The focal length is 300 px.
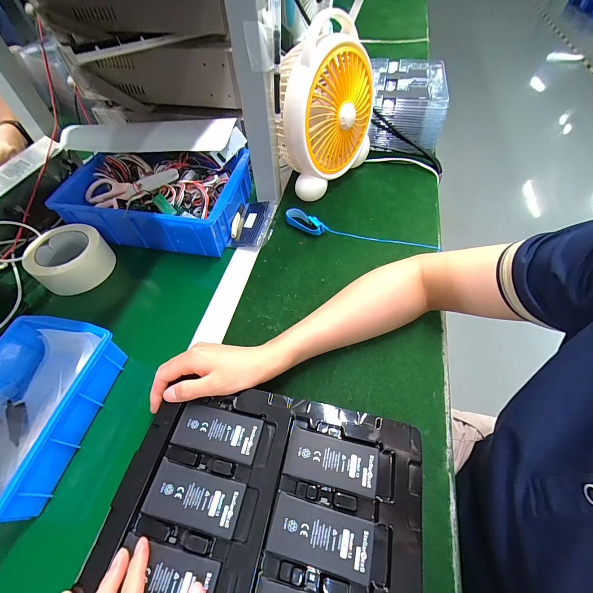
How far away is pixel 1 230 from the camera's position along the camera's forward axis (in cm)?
48.5

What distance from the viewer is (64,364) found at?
0.38 meters

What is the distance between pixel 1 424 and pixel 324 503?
37.2 cm

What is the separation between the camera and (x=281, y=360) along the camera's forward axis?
13.45 inches

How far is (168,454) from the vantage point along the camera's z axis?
30.0 centimetres

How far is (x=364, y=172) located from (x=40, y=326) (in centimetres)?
61.0

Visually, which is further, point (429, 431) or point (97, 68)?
point (97, 68)

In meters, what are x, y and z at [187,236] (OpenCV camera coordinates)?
(-0.176, -0.097, 0.480)

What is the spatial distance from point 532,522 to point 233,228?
1.673ft

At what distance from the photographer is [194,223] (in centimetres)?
44.1

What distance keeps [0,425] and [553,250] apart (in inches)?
23.73

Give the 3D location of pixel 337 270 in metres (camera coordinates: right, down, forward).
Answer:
(0.066, -0.042, 0.481)

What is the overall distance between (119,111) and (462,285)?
70.4 centimetres

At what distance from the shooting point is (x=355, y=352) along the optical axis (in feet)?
1.29

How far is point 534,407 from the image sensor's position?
0.24 metres

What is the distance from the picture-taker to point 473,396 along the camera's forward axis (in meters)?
1.08

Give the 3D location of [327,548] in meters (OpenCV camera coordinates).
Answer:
(0.026, 0.215, 0.254)

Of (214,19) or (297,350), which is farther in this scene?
(214,19)

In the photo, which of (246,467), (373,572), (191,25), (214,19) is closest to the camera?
(373,572)

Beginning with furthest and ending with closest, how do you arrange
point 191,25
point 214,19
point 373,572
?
point 191,25
point 214,19
point 373,572

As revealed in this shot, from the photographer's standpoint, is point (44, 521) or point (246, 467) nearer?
point (246, 467)

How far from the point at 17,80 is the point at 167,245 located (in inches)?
14.25

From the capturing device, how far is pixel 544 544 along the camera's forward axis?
215 mm
